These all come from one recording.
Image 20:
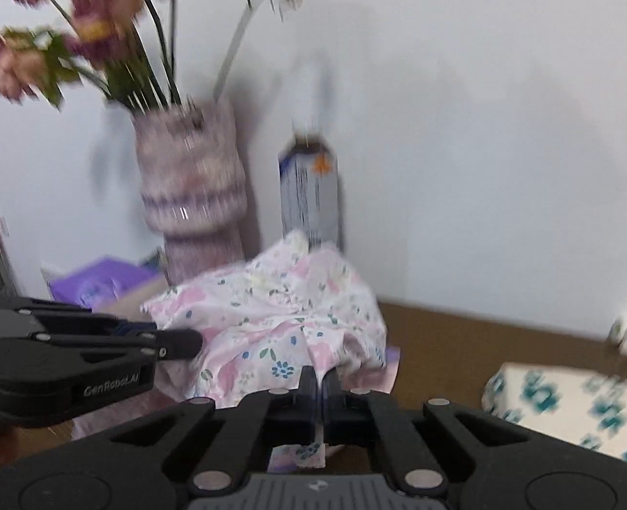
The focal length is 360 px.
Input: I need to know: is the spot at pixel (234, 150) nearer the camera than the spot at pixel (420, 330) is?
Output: no
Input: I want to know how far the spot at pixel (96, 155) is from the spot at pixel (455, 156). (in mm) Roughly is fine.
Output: 629
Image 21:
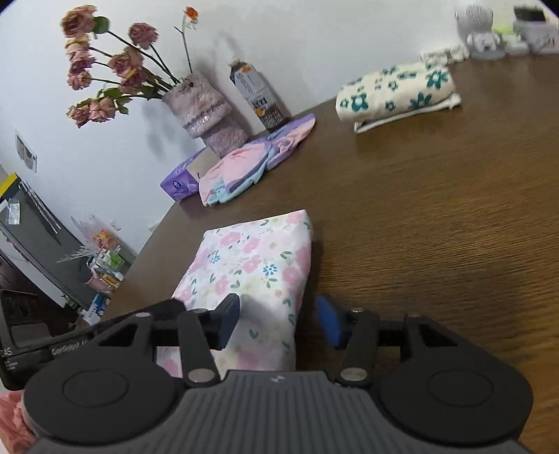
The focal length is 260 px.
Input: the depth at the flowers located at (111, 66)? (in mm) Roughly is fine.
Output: 403
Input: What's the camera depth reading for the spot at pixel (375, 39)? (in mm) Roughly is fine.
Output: 417
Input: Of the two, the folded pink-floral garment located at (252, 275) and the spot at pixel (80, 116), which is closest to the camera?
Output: folded pink-floral garment located at (252, 275)
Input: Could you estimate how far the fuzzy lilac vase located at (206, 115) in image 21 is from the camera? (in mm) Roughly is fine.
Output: 584
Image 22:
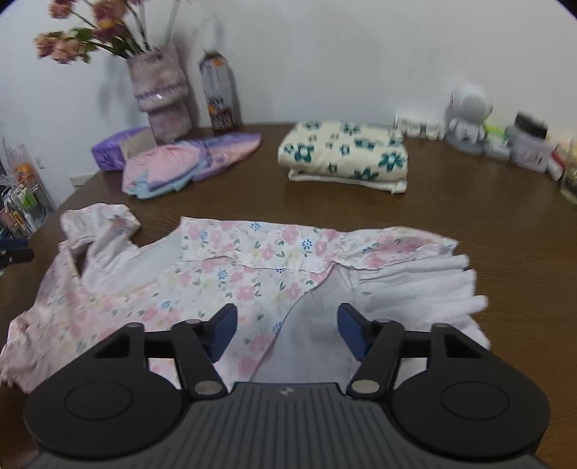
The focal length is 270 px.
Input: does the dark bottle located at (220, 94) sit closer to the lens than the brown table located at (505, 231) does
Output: no
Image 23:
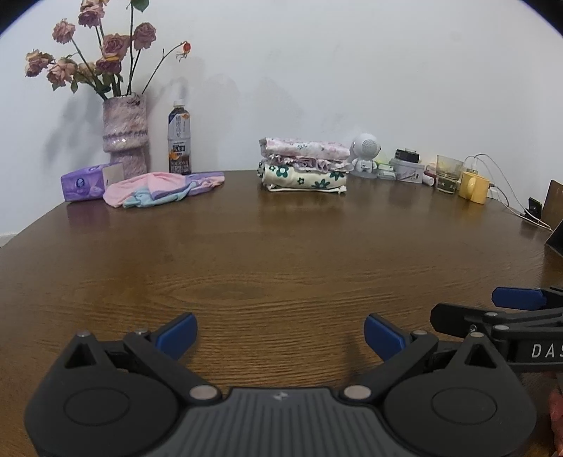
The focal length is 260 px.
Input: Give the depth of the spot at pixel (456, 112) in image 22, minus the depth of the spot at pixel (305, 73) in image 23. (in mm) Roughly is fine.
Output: -223
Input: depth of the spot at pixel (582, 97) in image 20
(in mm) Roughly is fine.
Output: 263
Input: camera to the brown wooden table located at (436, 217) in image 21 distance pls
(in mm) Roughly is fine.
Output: 176
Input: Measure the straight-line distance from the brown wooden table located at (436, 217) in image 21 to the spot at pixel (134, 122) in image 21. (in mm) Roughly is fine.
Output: 1009
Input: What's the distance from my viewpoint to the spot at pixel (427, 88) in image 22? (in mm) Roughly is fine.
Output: 428
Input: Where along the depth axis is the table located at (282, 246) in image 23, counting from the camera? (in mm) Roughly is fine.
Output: 300
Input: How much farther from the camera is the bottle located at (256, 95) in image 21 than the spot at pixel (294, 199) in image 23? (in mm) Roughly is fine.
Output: 79
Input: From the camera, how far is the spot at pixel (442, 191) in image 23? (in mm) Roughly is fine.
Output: 668
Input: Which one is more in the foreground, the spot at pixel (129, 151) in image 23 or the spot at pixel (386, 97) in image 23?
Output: spot at pixel (129, 151) in image 23
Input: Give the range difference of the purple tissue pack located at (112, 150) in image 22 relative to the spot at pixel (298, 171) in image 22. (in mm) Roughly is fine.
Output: 94
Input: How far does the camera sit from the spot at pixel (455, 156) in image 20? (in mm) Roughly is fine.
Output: 349
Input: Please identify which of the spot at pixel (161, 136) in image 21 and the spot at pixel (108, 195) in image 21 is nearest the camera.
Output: spot at pixel (161, 136) in image 21
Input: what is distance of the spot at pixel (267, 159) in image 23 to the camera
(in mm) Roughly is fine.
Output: 502
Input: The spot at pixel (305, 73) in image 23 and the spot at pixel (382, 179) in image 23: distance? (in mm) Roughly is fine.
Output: 392
